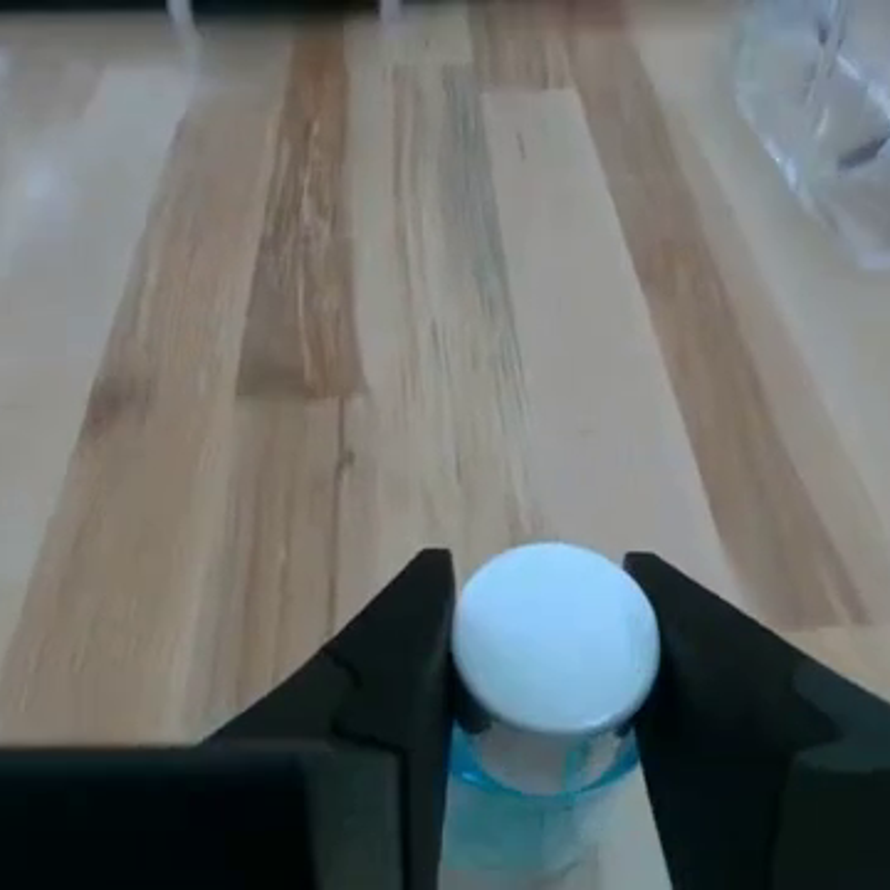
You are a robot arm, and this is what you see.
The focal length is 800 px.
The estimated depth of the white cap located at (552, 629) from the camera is 0.08 metres.
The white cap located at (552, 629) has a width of 0.02 metres.
